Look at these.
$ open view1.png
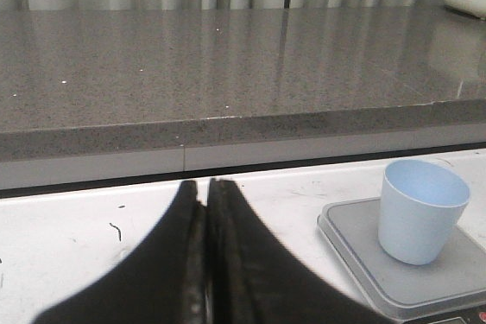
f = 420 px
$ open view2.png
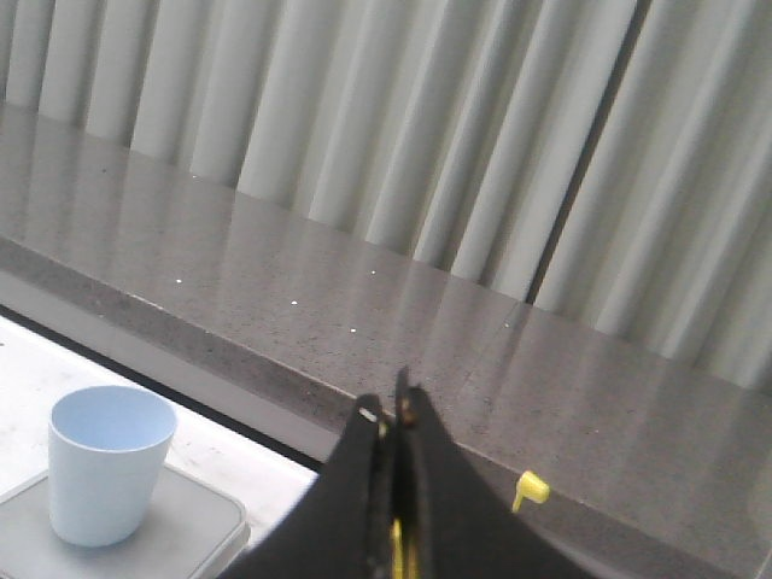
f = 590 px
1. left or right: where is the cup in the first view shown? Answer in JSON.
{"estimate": "right"}
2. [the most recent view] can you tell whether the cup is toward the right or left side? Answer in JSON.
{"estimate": "left"}
